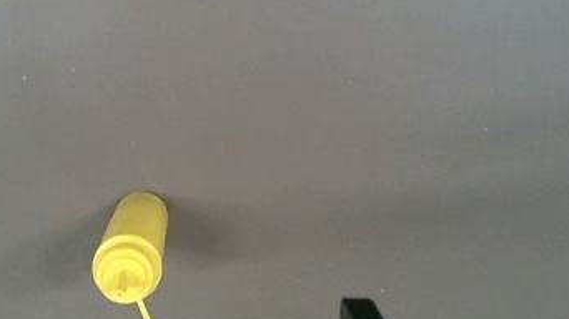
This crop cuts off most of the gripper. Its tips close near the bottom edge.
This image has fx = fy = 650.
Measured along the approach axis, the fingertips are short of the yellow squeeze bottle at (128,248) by 26.5 cm.
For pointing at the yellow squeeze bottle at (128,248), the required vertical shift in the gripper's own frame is down.
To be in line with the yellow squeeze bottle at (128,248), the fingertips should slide 3.4 cm left.
